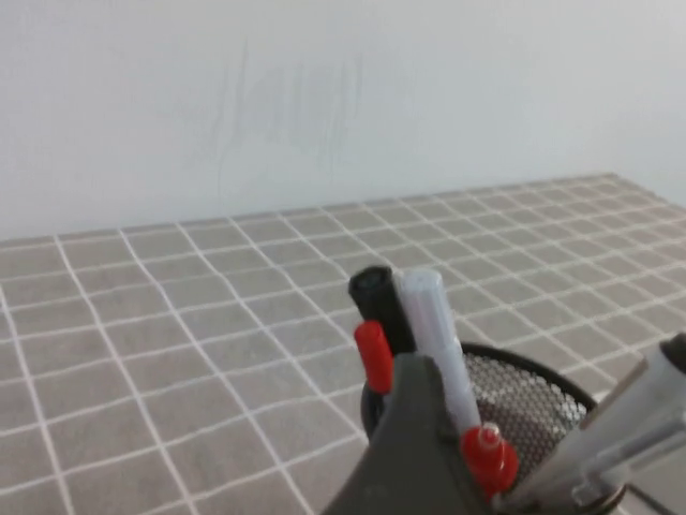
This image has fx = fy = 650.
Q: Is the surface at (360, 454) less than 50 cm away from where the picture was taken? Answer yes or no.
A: Yes.
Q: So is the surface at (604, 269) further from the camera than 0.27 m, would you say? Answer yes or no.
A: Yes.
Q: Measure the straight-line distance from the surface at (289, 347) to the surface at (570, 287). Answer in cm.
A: The actual distance between the surface at (289, 347) and the surface at (570, 287) is close to 26.9 cm.
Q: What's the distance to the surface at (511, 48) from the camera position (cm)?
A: Measured from the camera, the surface at (511, 48) is 69.3 cm away.
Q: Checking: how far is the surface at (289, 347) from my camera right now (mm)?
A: The distance between the lens and the surface at (289, 347) is 426 mm.
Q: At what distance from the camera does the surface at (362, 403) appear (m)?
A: In this image, the depth of the surface at (362, 403) is roughly 0.226 m.
